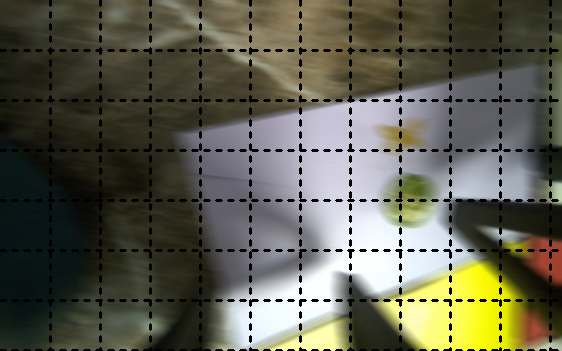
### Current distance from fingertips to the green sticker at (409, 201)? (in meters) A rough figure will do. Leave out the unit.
0.09

